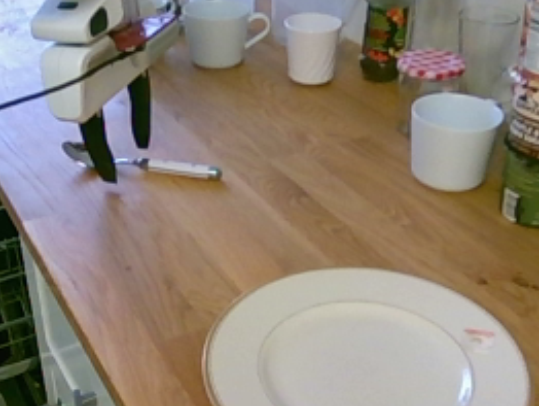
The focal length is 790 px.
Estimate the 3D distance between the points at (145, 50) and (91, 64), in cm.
10.7
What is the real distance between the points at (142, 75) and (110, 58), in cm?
8.4
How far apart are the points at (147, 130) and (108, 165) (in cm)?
9.1
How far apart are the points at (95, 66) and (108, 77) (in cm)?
2.3
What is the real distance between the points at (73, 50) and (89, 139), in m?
0.116
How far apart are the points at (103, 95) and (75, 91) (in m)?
0.055
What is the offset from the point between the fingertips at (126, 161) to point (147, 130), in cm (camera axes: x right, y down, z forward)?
2.3, -3.8, 1.5
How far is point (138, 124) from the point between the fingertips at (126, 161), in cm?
4.9
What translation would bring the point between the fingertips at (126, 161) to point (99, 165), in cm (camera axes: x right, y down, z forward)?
-2.3, 0.9, -4.9
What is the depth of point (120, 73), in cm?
85.8
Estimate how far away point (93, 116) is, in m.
0.835
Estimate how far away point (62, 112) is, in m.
0.800
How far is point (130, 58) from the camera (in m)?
0.874
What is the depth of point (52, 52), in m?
0.781
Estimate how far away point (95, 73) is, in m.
0.814
